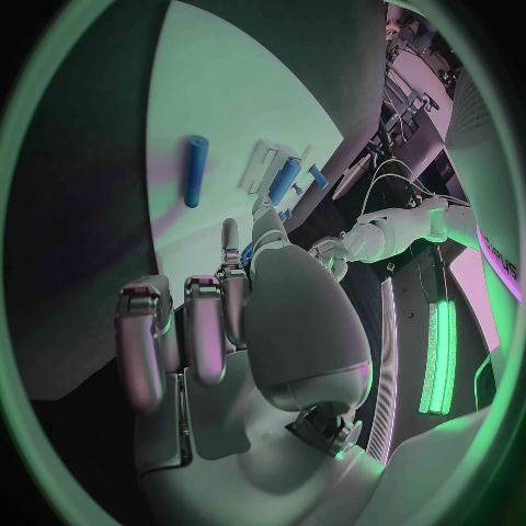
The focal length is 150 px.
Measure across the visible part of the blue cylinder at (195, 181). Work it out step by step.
True span ~ 4.8 cm
Edges: (193, 207), (199, 136)
Span in pixels = sqrt((199 - 193)**2 + (207 - 136)**2) = 71 px
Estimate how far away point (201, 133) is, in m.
0.088
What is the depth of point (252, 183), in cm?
16.4
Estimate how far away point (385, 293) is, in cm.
224.7
